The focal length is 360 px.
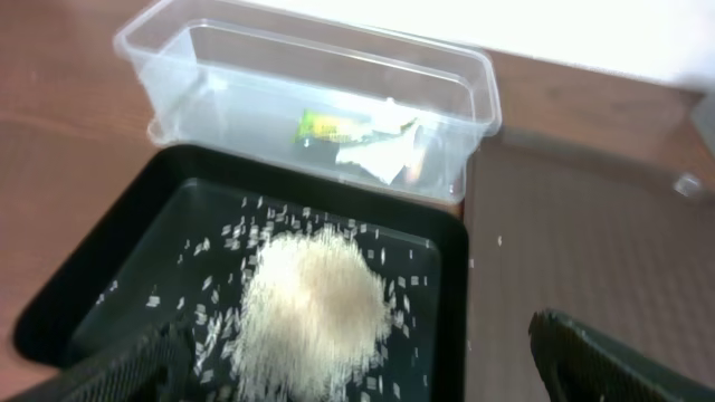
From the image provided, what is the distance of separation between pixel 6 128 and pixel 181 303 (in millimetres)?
271

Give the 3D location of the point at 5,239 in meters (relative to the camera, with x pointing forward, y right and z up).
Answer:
(0.283, -0.279, -0.030)

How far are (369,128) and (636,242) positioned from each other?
30.0cm

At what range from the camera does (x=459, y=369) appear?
245 millimetres

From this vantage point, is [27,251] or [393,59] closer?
[27,251]

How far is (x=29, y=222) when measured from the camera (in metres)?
0.294

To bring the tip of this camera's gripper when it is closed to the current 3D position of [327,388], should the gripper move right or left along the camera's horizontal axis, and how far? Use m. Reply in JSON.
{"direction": "left", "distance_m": 0.021}

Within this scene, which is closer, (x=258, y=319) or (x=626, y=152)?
(x=258, y=319)

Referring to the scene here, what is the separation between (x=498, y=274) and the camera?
323mm

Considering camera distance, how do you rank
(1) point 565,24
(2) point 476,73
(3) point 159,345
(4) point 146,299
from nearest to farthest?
(3) point 159,345, (4) point 146,299, (2) point 476,73, (1) point 565,24

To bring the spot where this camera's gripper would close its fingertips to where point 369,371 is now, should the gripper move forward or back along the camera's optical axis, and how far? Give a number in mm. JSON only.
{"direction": "forward", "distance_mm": 162}

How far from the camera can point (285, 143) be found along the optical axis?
0.343 metres

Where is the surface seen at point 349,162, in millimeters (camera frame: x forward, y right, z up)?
(353, -11, 38)

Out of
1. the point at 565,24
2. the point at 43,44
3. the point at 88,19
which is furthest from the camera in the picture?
the point at 565,24

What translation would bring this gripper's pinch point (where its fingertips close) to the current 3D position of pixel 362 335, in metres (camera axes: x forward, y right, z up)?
(0.177, 0.003, -0.067)

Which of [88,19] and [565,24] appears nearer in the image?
[88,19]

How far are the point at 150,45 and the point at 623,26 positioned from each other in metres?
0.641

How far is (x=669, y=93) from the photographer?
0.581 meters

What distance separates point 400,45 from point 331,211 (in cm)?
18.8

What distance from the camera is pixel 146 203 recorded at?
0.296m

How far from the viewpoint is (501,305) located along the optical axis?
304mm

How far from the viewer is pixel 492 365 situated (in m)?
0.272

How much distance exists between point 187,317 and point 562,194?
38.5cm

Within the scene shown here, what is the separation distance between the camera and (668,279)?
0.345 meters

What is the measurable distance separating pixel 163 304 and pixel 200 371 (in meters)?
0.058

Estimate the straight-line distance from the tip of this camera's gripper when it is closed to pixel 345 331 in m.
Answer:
0.188

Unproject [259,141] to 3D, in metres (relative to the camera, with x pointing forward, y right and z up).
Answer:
(0.345, -0.096, 0.057)
